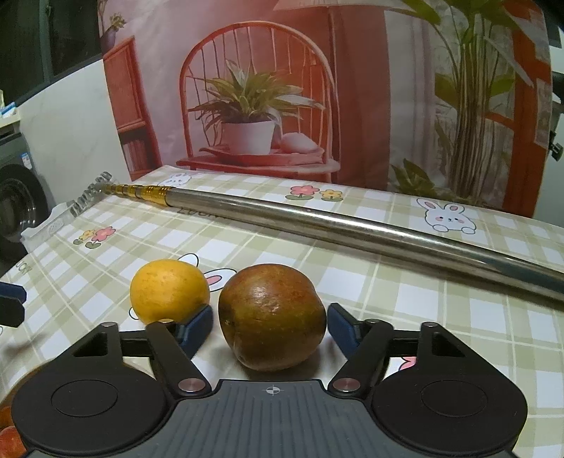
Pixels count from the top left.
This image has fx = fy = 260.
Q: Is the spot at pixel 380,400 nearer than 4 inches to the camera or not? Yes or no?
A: yes
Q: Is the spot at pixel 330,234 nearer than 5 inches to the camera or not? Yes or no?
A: no
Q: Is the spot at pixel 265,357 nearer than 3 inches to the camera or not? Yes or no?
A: no
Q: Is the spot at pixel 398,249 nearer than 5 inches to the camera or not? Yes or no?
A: no
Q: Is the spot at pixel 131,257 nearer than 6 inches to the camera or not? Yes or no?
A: no
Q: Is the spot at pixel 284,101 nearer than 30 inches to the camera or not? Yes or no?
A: yes
